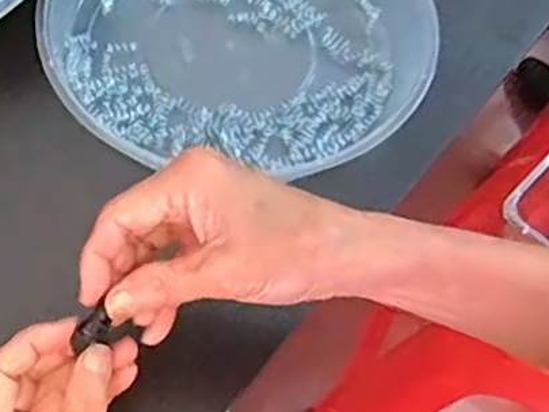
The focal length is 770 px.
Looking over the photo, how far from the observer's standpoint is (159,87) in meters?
0.47

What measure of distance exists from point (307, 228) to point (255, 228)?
2.0cm

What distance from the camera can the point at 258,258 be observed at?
313mm

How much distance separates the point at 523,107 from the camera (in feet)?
5.06

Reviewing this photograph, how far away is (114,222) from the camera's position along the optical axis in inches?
12.56

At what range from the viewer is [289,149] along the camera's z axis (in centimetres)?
46.6

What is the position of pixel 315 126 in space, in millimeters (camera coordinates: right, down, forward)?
(21, -47, 475)

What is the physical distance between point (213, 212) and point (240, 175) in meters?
0.02

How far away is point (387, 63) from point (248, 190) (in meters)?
0.22

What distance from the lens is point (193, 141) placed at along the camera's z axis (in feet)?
1.49

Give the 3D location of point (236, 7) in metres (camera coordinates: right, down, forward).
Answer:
(-0.028, -0.132, 0.515)

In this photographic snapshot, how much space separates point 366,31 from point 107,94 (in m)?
0.18

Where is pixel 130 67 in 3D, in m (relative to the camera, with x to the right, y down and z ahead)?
(-0.092, -0.087, 0.476)

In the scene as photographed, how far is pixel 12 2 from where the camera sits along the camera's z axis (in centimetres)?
41.5

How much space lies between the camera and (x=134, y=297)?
32.2cm

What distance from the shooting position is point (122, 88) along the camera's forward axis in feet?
1.53
